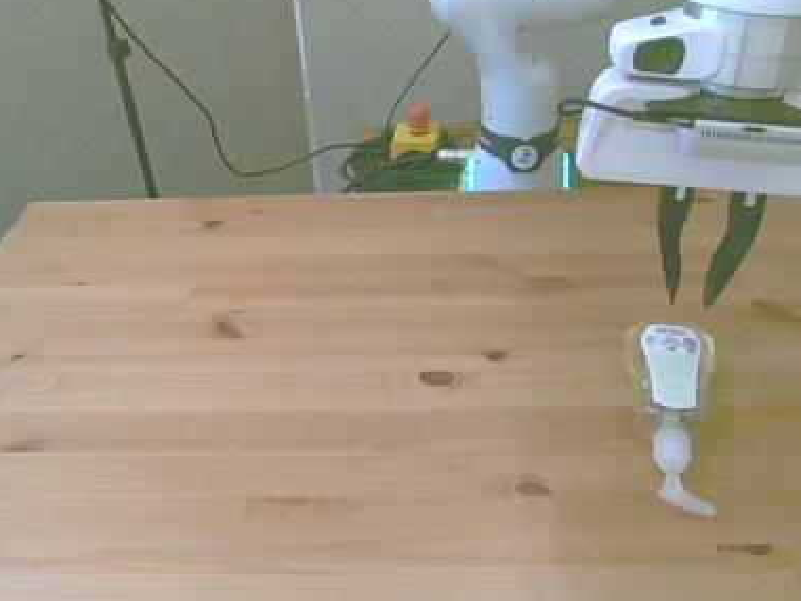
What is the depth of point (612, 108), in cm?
56.0
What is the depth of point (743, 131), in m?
0.558
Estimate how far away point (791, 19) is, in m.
0.497
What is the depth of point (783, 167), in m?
0.561
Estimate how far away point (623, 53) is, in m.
0.532
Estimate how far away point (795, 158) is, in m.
0.557
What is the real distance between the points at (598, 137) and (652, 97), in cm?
4.4
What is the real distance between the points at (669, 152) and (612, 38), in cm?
8.7
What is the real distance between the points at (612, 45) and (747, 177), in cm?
13.1
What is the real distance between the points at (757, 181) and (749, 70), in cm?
9.0
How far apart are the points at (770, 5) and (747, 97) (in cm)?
6.4
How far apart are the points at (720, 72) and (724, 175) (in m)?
0.081
